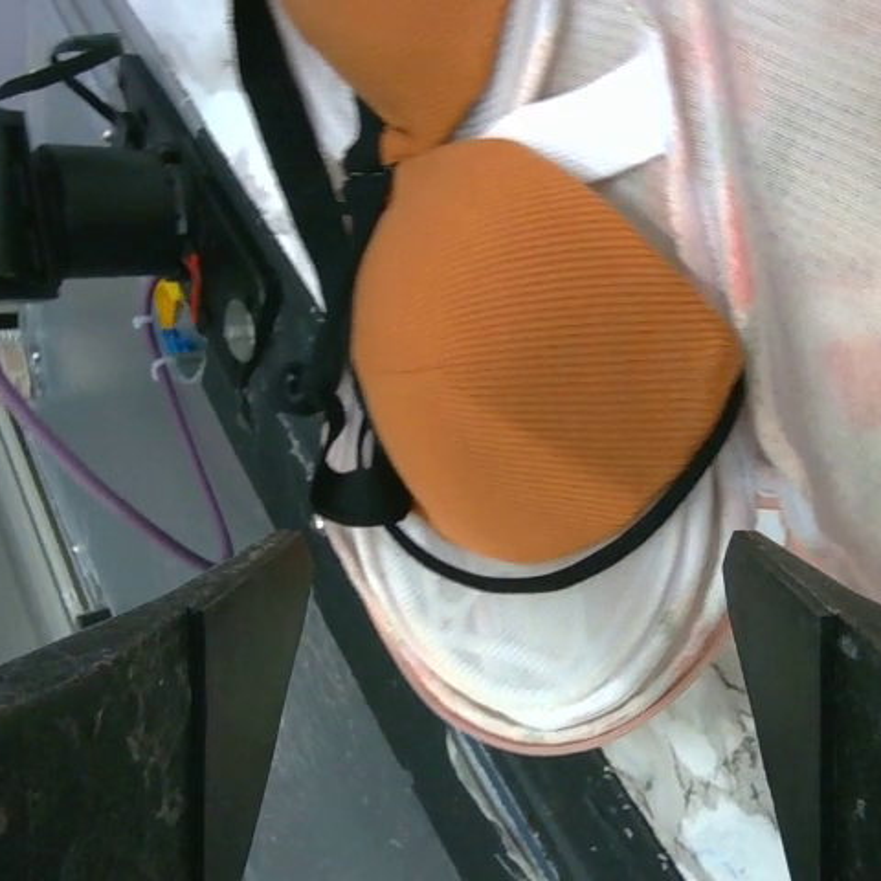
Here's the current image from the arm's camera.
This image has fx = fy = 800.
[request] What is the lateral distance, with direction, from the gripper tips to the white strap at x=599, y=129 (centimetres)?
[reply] 2.0 centimeters right
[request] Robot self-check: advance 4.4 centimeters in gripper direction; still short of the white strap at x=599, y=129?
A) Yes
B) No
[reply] A)
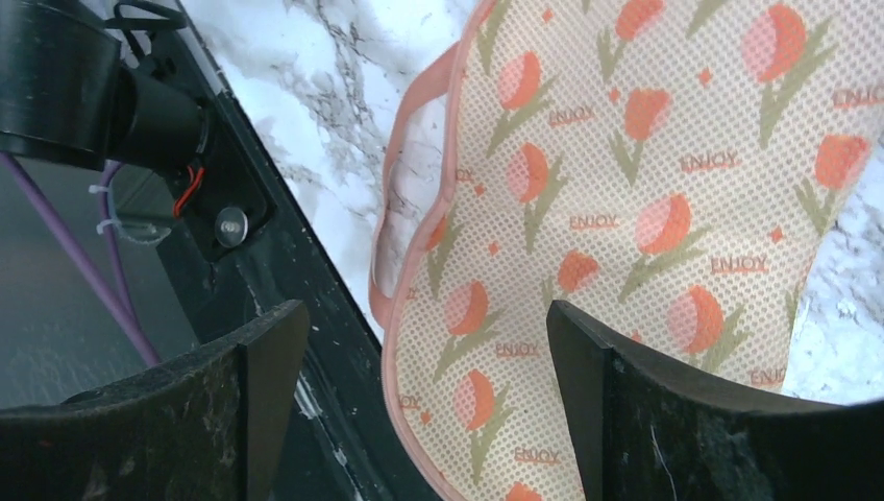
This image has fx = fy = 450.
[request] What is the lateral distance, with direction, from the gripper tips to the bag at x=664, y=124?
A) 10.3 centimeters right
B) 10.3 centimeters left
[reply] A)
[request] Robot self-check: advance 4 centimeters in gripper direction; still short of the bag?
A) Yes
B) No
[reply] A)
